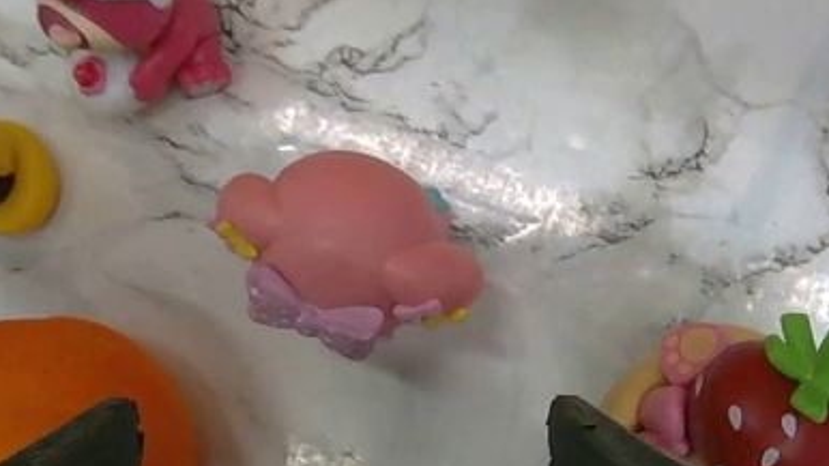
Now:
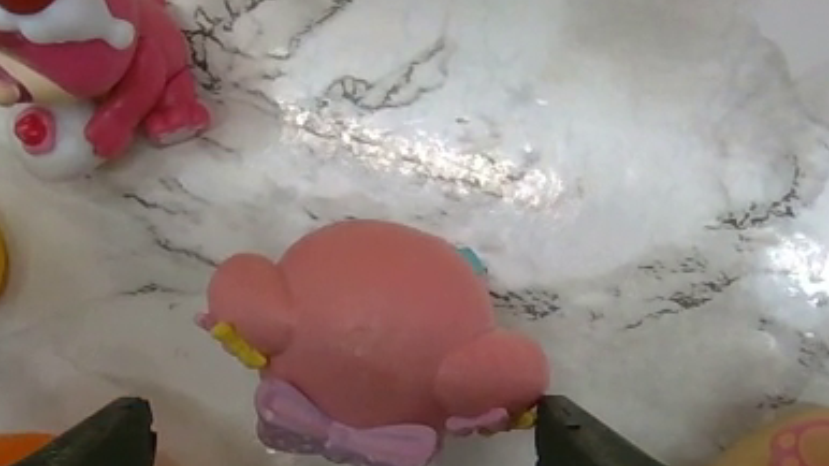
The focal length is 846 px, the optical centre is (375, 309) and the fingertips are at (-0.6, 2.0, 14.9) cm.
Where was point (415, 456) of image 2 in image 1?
[365, 328]
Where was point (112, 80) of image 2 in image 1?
[153, 34]
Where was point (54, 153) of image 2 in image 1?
[104, 94]
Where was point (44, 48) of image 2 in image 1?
[101, 3]
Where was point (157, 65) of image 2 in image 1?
[191, 28]
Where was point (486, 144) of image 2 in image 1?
[454, 104]
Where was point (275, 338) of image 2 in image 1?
[265, 235]
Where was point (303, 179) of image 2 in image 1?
[305, 128]
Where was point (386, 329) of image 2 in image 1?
[350, 231]
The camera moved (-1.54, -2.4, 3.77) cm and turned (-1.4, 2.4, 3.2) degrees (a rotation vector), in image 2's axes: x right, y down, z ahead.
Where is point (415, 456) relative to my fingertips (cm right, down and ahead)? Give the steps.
Same point in image 1: (365, 328)
Lens distortion: small
With the camera's turn undone = (365, 328) rotated by (1.4, -2.4, -3.2) degrees = (330, 309)
Parallax in y = 309 - 456 = -147 px
Pixels from centre = 309 - 309 = 0 px
Depth = (focal length · move down - pixels from centre · move ahead) / parallax = (846 · (-2.4) - 0 · 3.77) / (-147) = (-2030.4 - 0) / (-147) = -2030.4 / (-147) = 13.8 cm
Right of the camera = (x - centre x) · depth / focal length = (415 - 375) · 13.8 / 846 = 0.7 cm
Down from the camera = (y - centre y) · depth / focal length = (456 - 309) · 13.8 / 846 = 2.4 cm
From the fingertips = (right, down, depth) - fingertips = (0.7, 2.4, 13.8) - (-0.6, 2.0, 14.9) = (1.3, 0.4, -1.1) cm
Between the fingers? yes
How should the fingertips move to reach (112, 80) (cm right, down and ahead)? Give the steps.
Same point in image 1: (153, 34)
Lens distortion: small
With the camera's turn undone = (153, 34) rotated by (1.4, -2.4, -3.2) degrees = (97, 22)
Parallax in y = 22 - 80 = -58 px
Pixels from centre = 22 - 309 = -287 px
Depth = (focal length · move down - pixels from centre · move ahead) / parallax = (846 · (-2.4) - (-287) · 3.77) / (-58) = (-2030.4 - (-1081.99)) / (-58) = -948.41 / (-58) = 16.4 cm
Right of the camera = (x - centre x) · depth / focal length = (112 - 375) · 16.4 / 846 = -5.1 cm
Down from the camera = (y - centre y) · depth / focal length = (80 - 309) · 16.4 / 846 = -4.4 cm
From the fingertips = (right, down, depth) - fingertips = (-5.1, -4.4, 16.4) - (-0.6, 2.0, 14.9) = (-4.5, -6.4, 1.5) cm
Between the fingers? no
